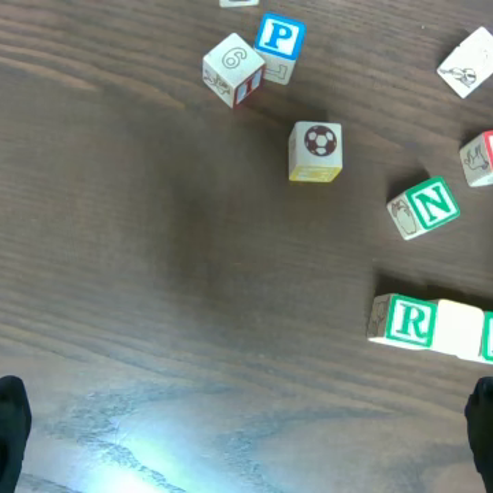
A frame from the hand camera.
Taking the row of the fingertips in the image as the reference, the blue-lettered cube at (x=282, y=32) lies above it.
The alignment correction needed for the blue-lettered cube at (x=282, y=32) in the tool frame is 2.6 centimeters right and 7.1 centimeters up.
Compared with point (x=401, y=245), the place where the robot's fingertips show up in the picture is lower.
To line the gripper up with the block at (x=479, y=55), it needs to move 16.4 centimeters right.
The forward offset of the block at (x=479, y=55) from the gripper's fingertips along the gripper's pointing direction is 26.4 centimeters.
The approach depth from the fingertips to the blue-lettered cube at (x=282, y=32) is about 25.9 centimeters.
